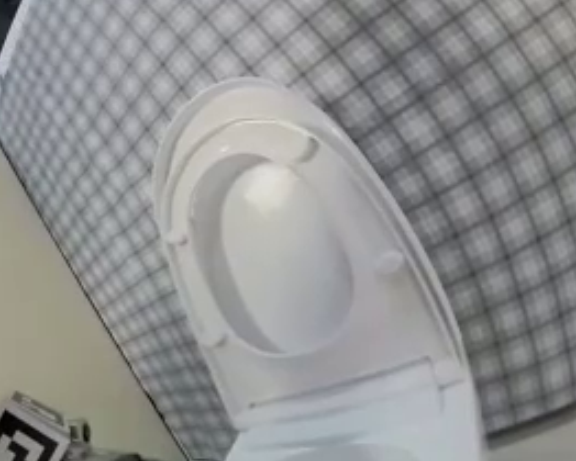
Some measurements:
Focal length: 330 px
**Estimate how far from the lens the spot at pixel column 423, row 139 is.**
66.4 cm

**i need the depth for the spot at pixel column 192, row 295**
54.7 cm

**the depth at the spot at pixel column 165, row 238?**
54.8 cm

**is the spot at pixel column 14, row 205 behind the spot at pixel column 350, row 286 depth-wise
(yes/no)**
yes

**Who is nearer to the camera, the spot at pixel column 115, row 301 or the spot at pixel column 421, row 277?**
the spot at pixel column 421, row 277

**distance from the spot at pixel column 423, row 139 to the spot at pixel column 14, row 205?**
129.7 cm

